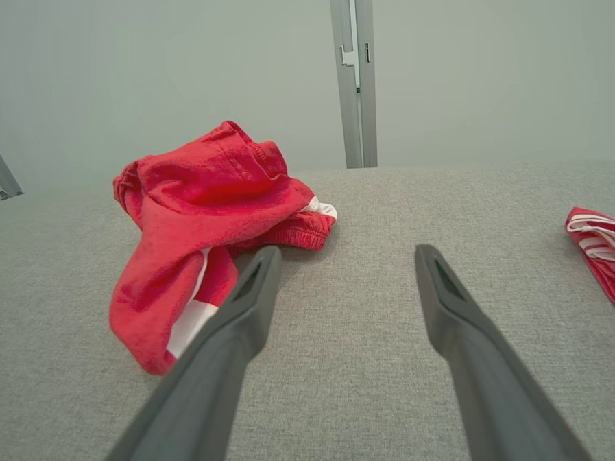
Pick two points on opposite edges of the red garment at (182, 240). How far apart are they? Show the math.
Real span ~ 16.2 cm
Edges: (113, 296), (283, 159)
Span in the image = sqrt((283 - 113)**2 + (296 - 159)**2) = 218 px
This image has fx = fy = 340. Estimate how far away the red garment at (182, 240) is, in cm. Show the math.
Depth = focal length * real span / span in the image = 340 * 16.2 / 218 = 25.3 cm
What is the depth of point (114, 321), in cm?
18.9
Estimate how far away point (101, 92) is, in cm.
77.7
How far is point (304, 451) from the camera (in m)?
0.177
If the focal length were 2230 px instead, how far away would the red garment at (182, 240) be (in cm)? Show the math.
Depth = focal length * real span / span in the image = 2230 * 16.2 / 218 = 165.7 cm
